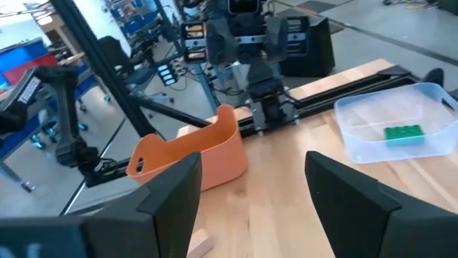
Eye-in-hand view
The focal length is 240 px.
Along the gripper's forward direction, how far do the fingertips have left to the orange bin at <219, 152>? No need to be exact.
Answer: Close to 36 cm.
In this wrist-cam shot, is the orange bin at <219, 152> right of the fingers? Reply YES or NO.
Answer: NO
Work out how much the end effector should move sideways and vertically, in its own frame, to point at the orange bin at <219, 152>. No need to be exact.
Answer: The gripper should go 4 cm left and 19 cm down.
